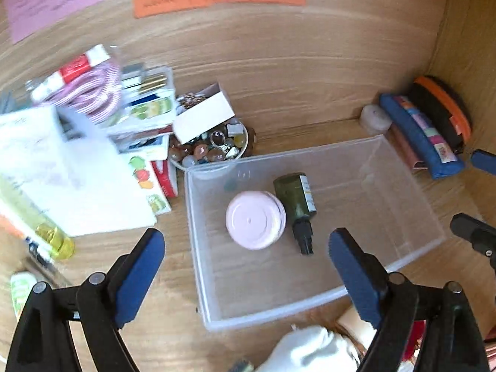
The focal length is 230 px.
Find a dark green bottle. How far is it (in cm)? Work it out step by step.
Pixel: (291, 188)
Edge pixels: (287, 174), (312, 253)
Apparent size = √((312 - 287)² + (253 - 174)²) = 83 px
True size ≈ 9.5 cm
Depth = focal length · true size / apparent size = 230 · 9.5 / 83 = 26.3 cm
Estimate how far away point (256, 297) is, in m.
0.22
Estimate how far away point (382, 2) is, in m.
0.23
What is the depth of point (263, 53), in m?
0.28
